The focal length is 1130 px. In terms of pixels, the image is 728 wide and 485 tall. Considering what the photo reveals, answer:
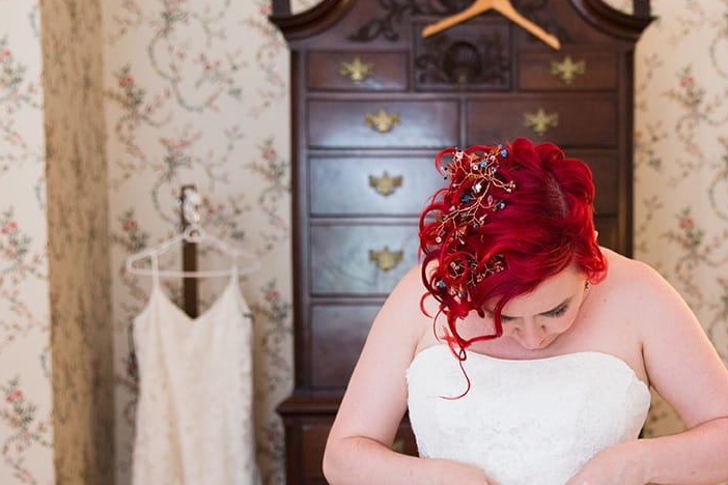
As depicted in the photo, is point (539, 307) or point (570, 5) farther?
point (570, 5)

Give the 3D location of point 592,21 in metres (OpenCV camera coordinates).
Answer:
(0.71, -0.68, 3.46)

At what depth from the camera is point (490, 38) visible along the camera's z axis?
3.47 metres

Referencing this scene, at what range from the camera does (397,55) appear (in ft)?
11.5

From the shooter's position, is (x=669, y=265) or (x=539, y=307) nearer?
(x=539, y=307)

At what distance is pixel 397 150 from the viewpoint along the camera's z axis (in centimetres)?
350

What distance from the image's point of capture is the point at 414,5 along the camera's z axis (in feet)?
11.5

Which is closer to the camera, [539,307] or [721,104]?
[539,307]

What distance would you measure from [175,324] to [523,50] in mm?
1382

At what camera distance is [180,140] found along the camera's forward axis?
3.99 metres

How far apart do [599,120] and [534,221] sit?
197cm

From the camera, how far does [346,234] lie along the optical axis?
11.6 feet

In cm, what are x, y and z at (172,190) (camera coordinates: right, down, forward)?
(-66, -18, 399)

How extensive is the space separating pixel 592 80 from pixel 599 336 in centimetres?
184

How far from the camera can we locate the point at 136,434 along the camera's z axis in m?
3.62

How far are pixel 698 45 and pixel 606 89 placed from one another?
644mm

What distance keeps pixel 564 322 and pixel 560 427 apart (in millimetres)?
164

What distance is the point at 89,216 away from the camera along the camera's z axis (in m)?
3.79

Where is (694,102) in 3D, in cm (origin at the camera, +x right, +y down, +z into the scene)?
(116, -49, 389)

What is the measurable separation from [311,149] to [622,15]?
1037 mm

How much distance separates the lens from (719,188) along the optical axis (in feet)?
12.8
